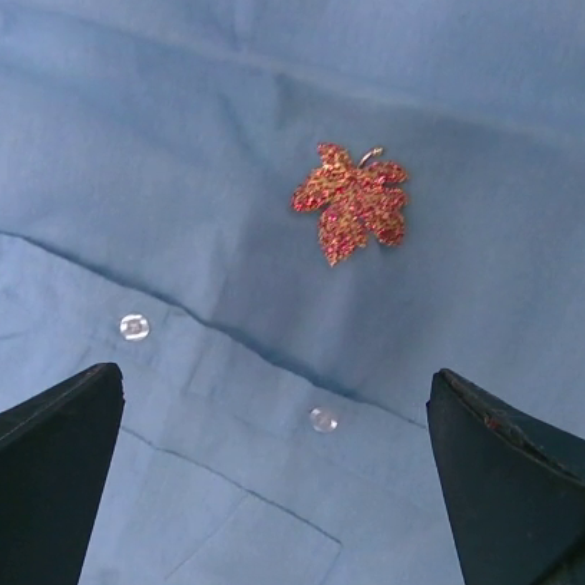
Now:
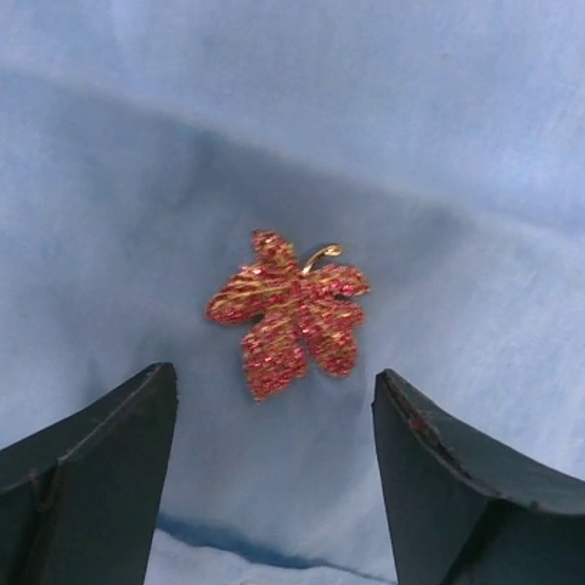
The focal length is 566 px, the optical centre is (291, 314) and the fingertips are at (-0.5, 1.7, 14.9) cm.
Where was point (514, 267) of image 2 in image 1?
[527, 161]
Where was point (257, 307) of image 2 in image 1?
[325, 198]
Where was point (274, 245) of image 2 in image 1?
[334, 153]
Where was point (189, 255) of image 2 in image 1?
[281, 161]
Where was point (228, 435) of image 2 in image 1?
[309, 289]
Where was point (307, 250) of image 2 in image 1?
[360, 152]
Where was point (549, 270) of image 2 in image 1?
[559, 162]
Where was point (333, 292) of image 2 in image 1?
[381, 183]
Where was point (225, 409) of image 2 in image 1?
[307, 271]
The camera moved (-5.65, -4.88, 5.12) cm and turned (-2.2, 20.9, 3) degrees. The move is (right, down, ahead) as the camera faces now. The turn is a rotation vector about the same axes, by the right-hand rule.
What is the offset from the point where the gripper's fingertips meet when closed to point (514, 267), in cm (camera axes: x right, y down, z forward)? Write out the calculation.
Match in image 1: (527, 161)
Lens distortion: small
Without the rotation = (527, 161) rotated by (2.2, -20.9, -3) degrees = (301, 143)
Shift in x = 301 - 514 = -213 px
Pixels from centre = 301 - 291 = 10 px
Depth = (focal length * move right - pixels from centre * move ahead) / shift = (566 * (-5.65) - 10 * 5.12) / (-213) = (-3197.9 - 51.2) / (-213) = -3249.1 / (-213) = 15.3 cm
Right of the camera = (x - centre x) * depth / focal length = (514 - 291) * 15.3 / 566 = 6.0 cm
Down from the camera = (y - centre y) * depth / focal length = (267 - 314) * 15.3 / 566 = -1.3 cm
From the fingertips = (right, down, depth) - fingertips = (6.0, -1.3, 15.3) - (-0.5, 1.7, 14.9) = (6.5, -3.0, 0.4) cm
Would closing now pinch that exact spot? no
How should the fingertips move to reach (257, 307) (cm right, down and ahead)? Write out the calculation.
Match in image 1: (325, 198)
Lens distortion: small
Without the rotation = (325, 198) rotated by (2.2, -20.9, -3) degrees = (105, 173)
Shift in x = 105 - 257 = -152 px
Pixels from centre = 105 - 291 = -186 px
Depth = (focal length * move right - pixels from centre * move ahead) / shift = (566 * (-5.65) - (-186) * 5.12) / (-152) = (-3197.9 - (-952.32)) / (-152) = -2245.58 / (-152) = 14.8 cm
Right of the camera = (x - centre x) * depth / focal length = (257 - 291) * 14.8 / 566 = -0.9 cm
Down from the camera = (y - centre y) * depth / focal length = (307 - 314) * 14.8 / 566 = -0.2 cm
From the fingertips = (right, down, depth) - fingertips = (-0.9, -0.2, 14.8) - (-0.5, 1.7, 14.9) = (-0.4, -1.9, -0.1) cm
Would closing now pinch that exact spot? maybe
